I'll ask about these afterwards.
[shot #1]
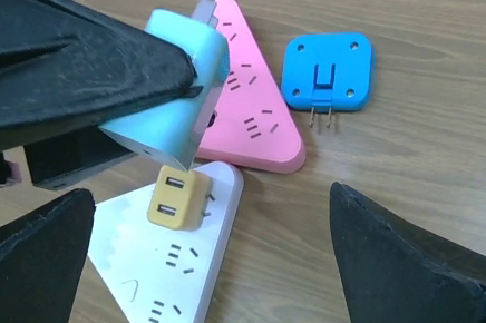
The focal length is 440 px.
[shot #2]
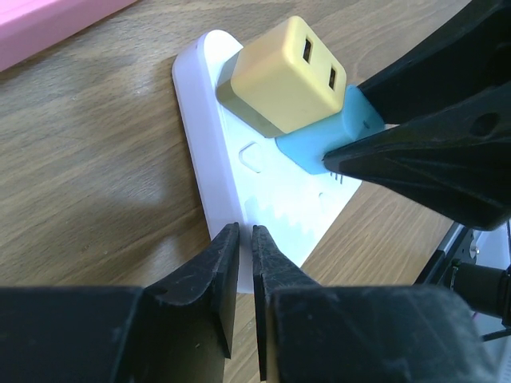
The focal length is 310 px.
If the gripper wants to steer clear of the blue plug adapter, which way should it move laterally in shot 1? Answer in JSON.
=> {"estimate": "left"}
